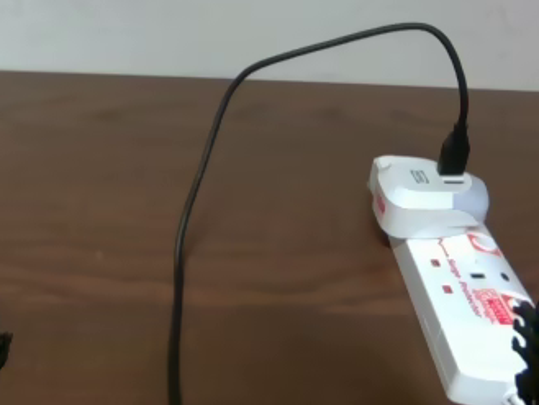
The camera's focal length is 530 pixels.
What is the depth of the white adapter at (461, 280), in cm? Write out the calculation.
Real span ~ 15.9 cm
Endpoints: (413, 158), (510, 403)
Span in the image = sqrt((510 - 413)**2 + (403 - 158)**2) = 264 px
Depth = focal length * real span / span in the image = 530 * 15.9 / 264 = 31.9 cm
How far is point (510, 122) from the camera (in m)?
0.544
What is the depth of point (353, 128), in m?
0.521
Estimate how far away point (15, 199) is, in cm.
40.4
